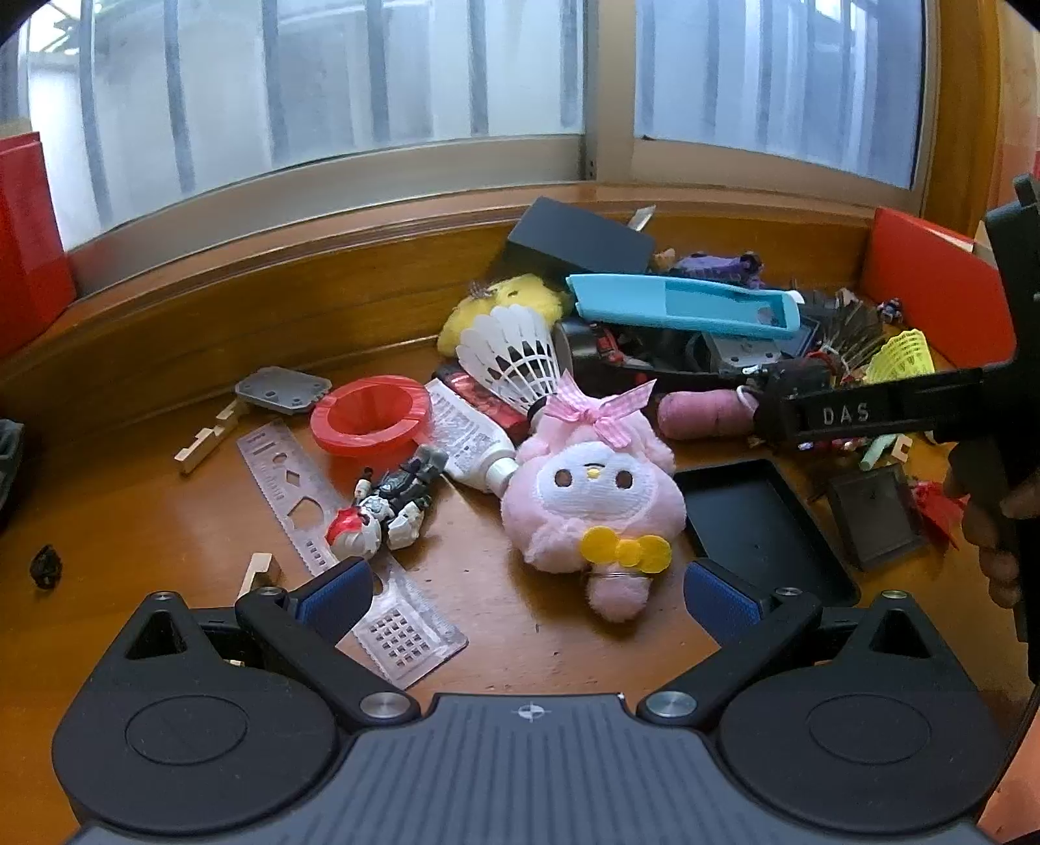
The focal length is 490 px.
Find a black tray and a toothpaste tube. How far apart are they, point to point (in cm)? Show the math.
Black tray: pixel (760, 527), depth ≈ 21.6 cm
Toothpaste tube: pixel (471, 436), depth ≈ 25.5 cm
Offset across the image ≈ 14.9 cm
Depth offset = 25.5 - 21.6 = 3.9 cm
Total distance = √(offset across the image² + depth offset²) = √(14.9² + 3.9²) = 15.4 cm
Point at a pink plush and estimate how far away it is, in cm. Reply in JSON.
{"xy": [594, 501], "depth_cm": 18.6}
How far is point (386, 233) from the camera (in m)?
0.315
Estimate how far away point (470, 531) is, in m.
0.220
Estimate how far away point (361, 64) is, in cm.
39.2
